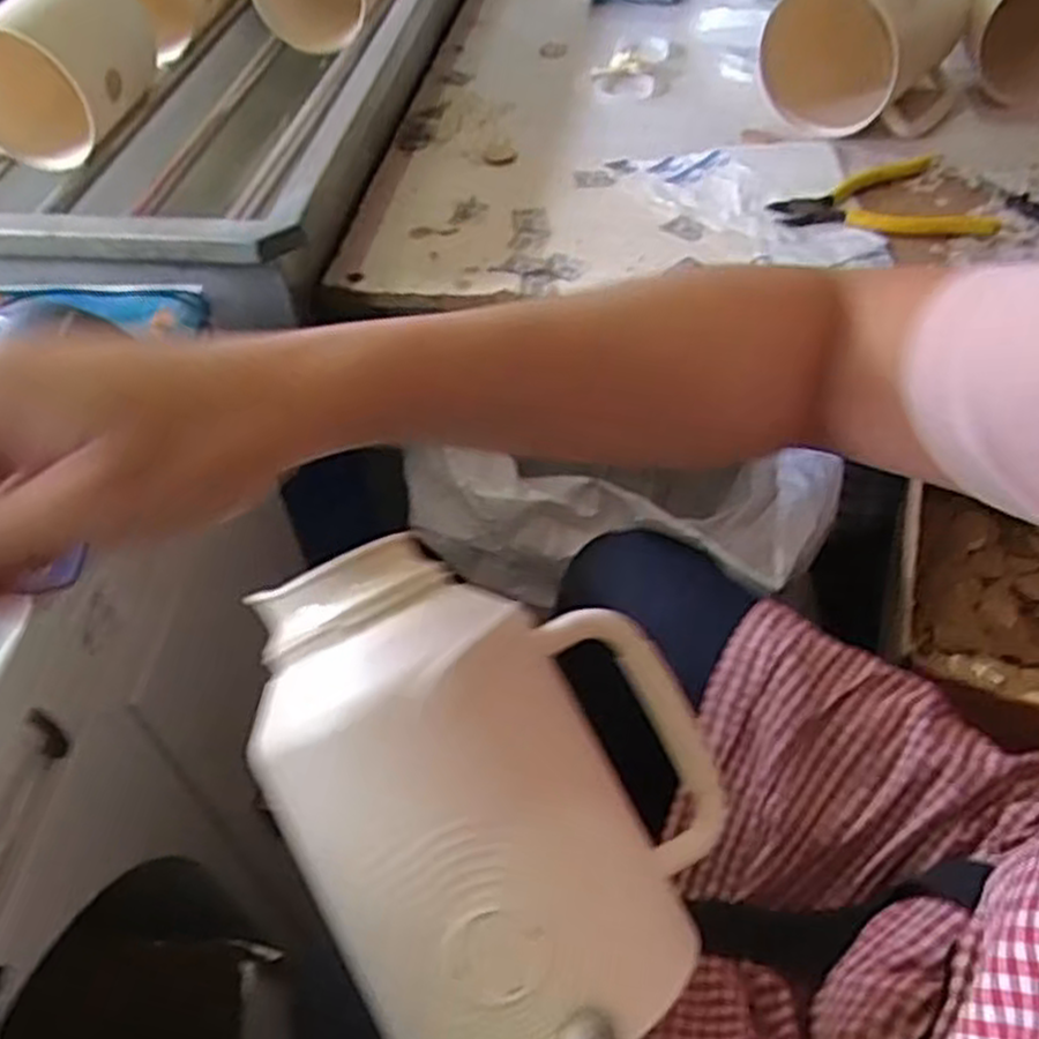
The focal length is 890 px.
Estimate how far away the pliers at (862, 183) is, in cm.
75.9
